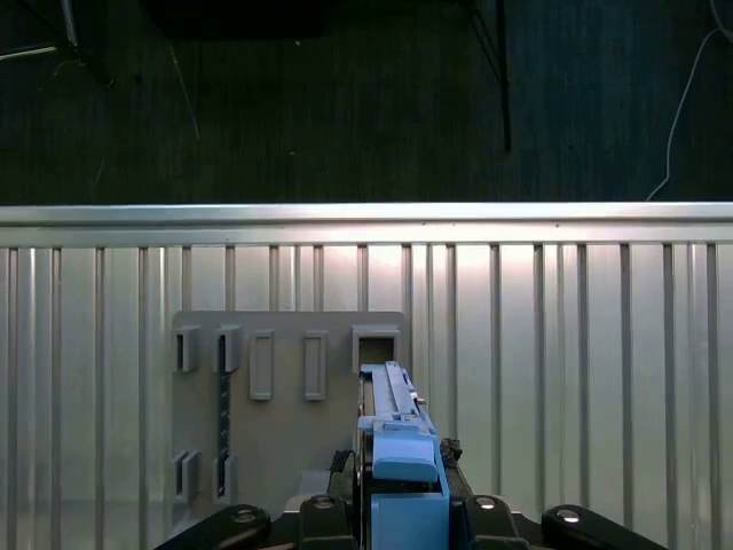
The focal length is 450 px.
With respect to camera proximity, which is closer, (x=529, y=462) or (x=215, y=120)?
(x=529, y=462)

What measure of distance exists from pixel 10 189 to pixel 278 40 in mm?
840

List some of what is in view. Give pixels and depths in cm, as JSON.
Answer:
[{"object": "disk", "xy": [396, 442], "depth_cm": 13.0}, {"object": "grey holder plate", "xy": [285, 401], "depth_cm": 39.4}]

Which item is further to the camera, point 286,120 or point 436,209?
point 286,120

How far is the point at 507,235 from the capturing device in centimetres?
40.7

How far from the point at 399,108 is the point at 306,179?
1.039 feet

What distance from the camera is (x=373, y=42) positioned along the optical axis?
1228mm

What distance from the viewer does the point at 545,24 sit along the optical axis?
1229mm

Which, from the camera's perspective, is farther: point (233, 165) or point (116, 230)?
point (233, 165)

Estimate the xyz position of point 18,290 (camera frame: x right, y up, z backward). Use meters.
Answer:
(-0.314, -0.009, -0.404)

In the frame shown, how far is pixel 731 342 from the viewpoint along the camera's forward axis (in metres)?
0.41

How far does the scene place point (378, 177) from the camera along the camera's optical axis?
1224 millimetres

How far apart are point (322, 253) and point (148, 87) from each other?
1.12 meters

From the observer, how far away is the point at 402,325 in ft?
1.30

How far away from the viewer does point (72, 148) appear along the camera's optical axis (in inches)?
48.44

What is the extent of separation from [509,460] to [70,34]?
4.419 ft

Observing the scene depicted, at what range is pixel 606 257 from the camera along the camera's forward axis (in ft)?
1.34

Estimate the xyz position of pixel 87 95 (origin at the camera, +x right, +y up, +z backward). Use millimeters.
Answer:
(-767, 507, -1231)
